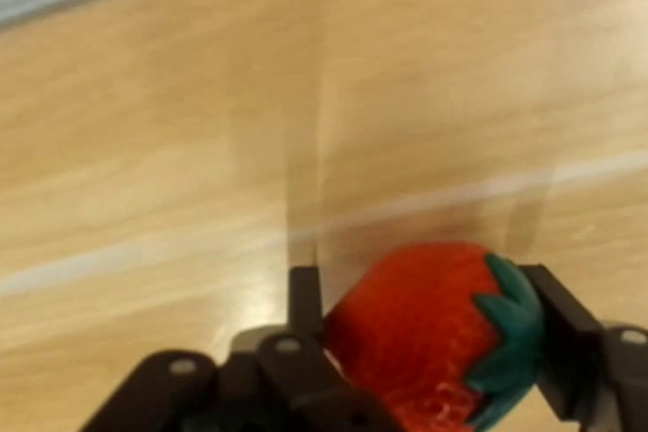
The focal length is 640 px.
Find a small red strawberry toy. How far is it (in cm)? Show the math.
Location: (416, 332)
Endpoints: (374, 266), (517, 402)
Apparent size = sqrt((517 - 374)^2 + (402 - 266)^2) = 197 px
Real size ≈ 4.4 cm
Depth = focal length * real size / apparent size = 640 * 4.4 / 197 = 14.3 cm
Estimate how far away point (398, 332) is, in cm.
13.8
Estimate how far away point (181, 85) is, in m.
0.136
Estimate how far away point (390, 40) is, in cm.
13.4
